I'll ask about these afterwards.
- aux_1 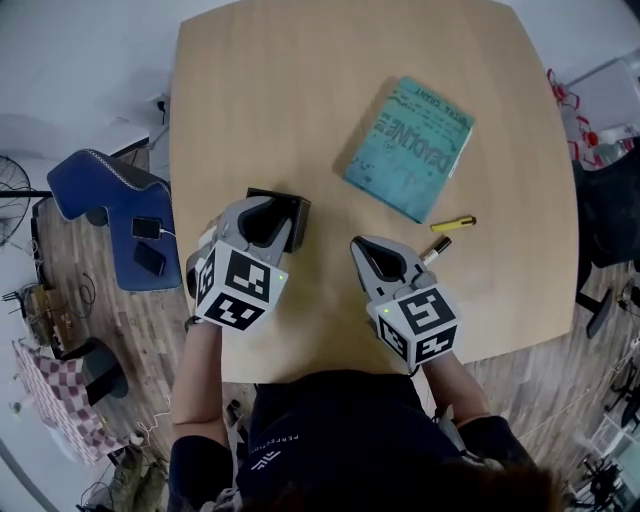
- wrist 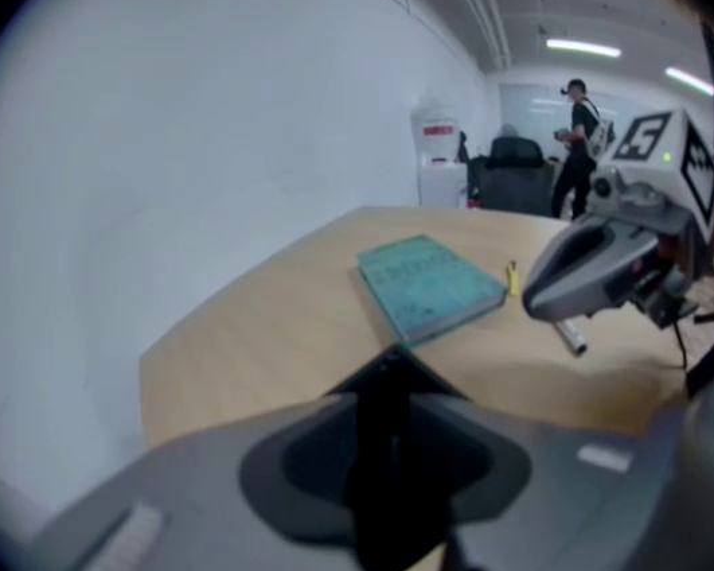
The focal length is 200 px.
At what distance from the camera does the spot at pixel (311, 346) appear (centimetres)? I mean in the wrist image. Approx. 29.4cm
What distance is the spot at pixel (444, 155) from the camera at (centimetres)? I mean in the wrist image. Approx. 114.6cm
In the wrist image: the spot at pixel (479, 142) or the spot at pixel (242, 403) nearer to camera The spot at pixel (242, 403)
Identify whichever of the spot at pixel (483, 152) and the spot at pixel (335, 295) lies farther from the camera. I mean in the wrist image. The spot at pixel (483, 152)
